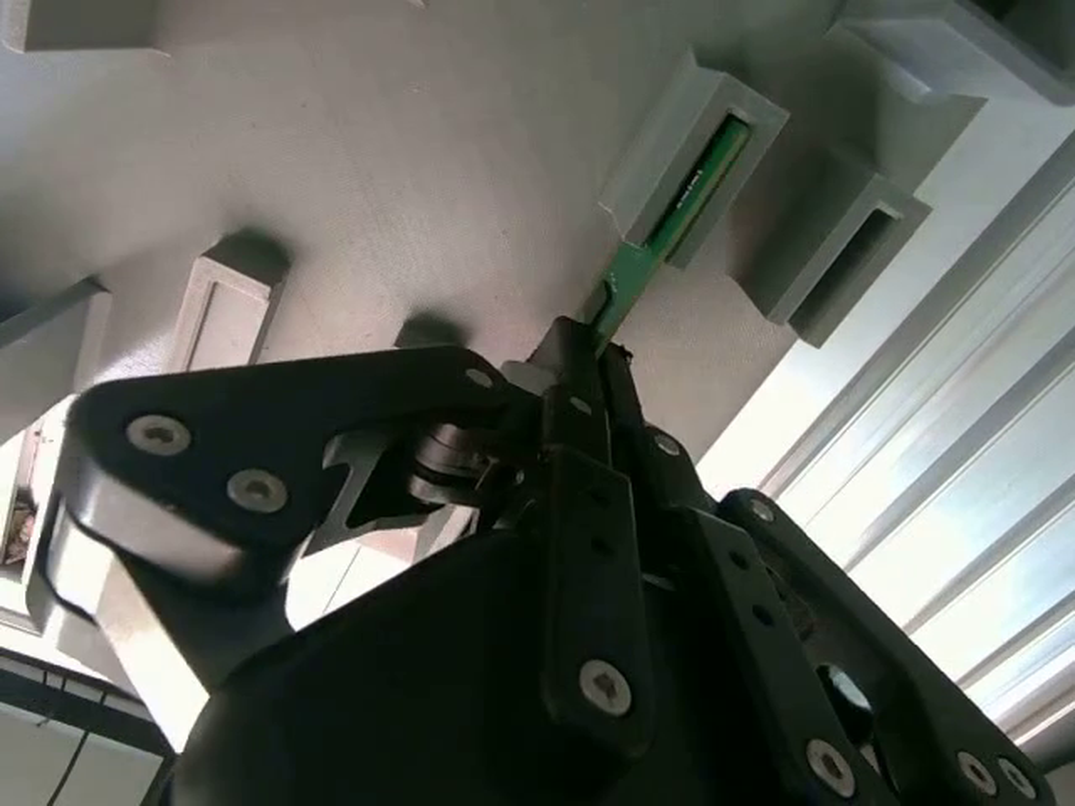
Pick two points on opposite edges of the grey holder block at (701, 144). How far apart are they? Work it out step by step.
True size ≈ 3.4 cm
Endpoints: (641, 244), (740, 81)
Size in the image = sqrt((740 - 641)^2 + (244 - 81)^2) = 191 px
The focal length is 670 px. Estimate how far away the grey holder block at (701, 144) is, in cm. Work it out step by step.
Depth = focal length * true size / size in the image = 670 * 3.4 / 191 = 11.9 cm
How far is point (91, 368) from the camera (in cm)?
17.4
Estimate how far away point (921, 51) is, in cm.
11.9
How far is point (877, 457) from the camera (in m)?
0.194
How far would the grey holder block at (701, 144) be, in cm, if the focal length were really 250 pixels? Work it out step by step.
Depth = focal length * true size / size in the image = 250 * 3.4 / 191 = 4.5 cm
